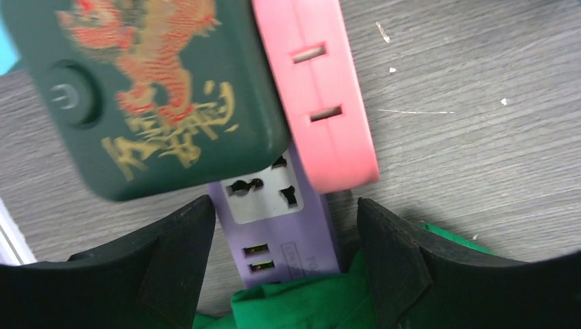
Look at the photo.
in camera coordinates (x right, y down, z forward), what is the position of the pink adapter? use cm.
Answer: (0.2, -2.8, 5.8)
